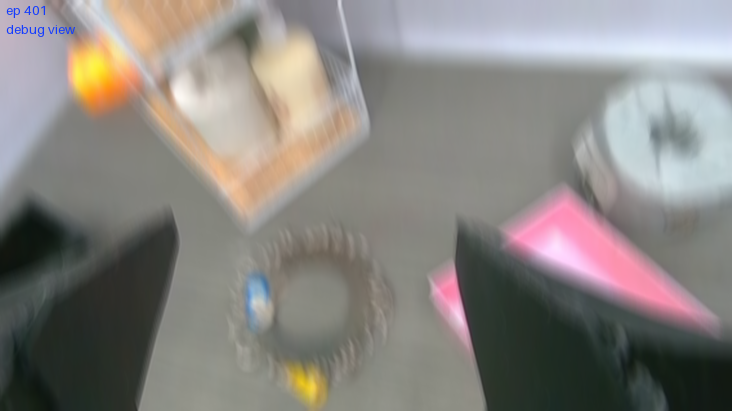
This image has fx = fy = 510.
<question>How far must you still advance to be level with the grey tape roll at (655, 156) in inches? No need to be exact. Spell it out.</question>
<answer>seven inches</answer>
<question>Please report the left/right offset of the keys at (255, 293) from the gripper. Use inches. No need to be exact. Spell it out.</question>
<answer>left three inches</answer>
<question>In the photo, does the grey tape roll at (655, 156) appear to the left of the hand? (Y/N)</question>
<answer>N</answer>
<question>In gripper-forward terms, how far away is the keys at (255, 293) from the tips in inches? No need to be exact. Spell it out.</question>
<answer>seven inches</answer>
